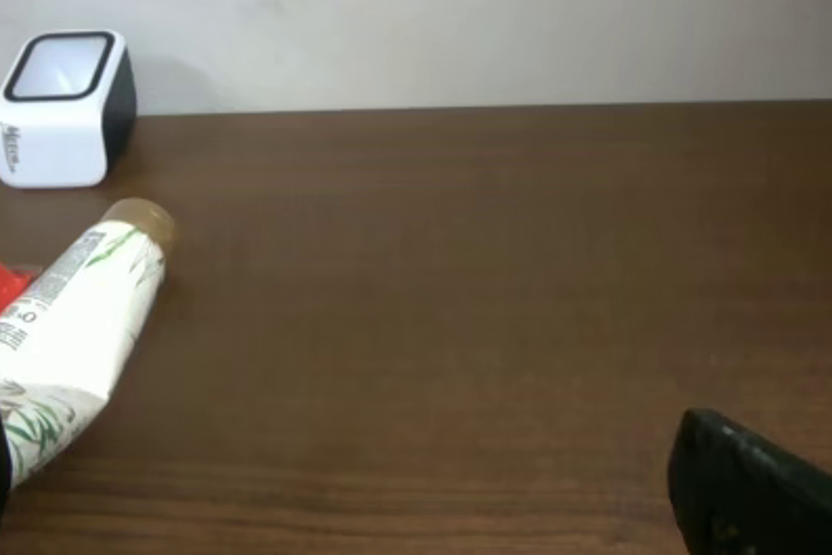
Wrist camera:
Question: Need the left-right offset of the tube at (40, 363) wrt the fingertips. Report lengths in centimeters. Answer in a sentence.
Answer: With respect to the gripper tips, the lateral displacement of the tube at (40, 363) is 13.0 centimeters to the left.

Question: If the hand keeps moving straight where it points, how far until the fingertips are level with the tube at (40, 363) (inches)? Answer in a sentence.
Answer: Looking down the gripper's axis, the fingertips are behind the tube at (40, 363) by 6.5 inches.

